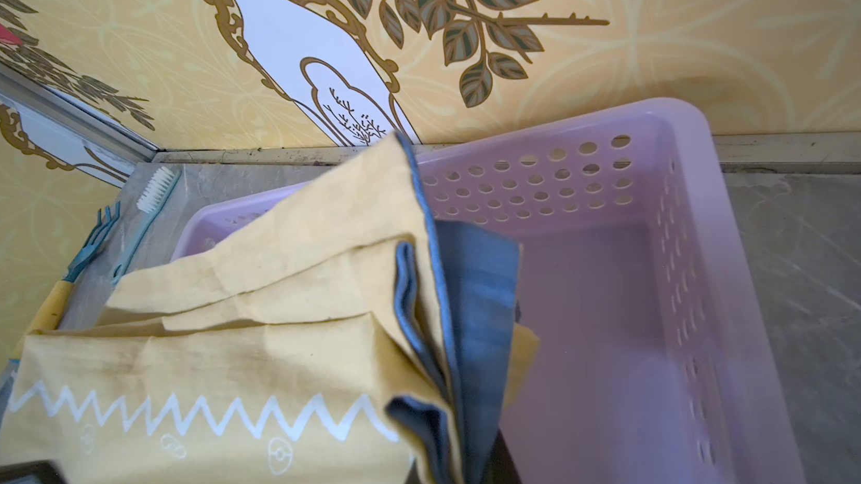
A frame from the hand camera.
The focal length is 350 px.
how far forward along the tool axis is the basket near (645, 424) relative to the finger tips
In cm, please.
Around 5.6 centimeters forward.
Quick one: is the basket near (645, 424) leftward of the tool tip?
no
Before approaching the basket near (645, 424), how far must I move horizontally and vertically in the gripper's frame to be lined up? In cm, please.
It's 9.4 centimeters right and 6.5 centimeters down.
